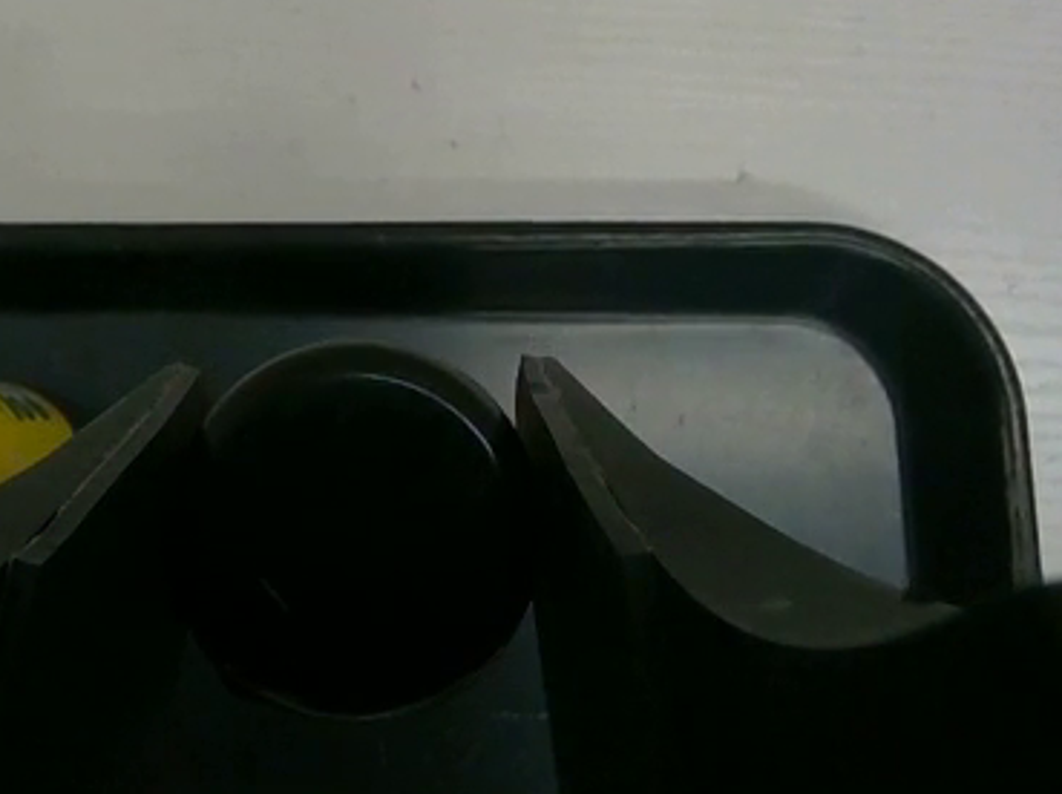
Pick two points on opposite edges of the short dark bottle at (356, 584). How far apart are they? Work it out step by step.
Real size ≈ 4.1 cm
Opposite edges: (356, 346), (356, 714)
Size in the image = 714 - 346 = 368 px
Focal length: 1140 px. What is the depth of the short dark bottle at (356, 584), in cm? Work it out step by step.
Depth = focal length × real size / size in the image = 1140 × 4.1 / 368 = 12.7 cm
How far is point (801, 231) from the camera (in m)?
0.225
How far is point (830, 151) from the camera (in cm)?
25.2
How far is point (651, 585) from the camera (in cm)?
7.6
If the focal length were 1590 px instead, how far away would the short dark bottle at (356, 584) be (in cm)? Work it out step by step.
Depth = focal length × real size / size in the image = 1590 × 4.1 / 368 = 17.7 cm
